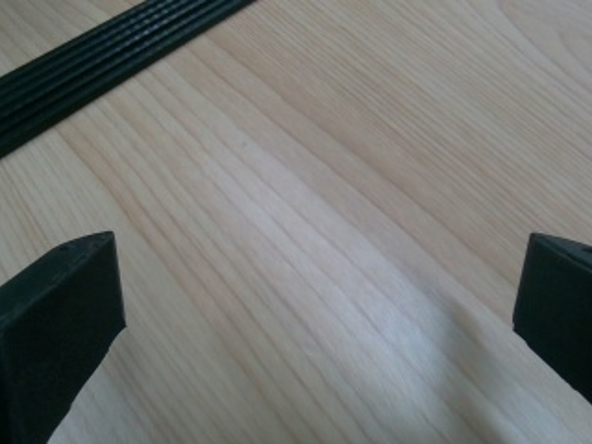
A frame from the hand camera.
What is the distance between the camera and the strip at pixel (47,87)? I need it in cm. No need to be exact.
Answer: 16
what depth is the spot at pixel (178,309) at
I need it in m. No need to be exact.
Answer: 0.12
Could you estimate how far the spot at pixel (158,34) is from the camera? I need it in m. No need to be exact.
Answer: 0.17
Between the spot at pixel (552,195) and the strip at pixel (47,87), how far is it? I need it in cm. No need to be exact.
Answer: 19
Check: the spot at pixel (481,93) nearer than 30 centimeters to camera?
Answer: Yes.
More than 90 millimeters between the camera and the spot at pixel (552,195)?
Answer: Yes.
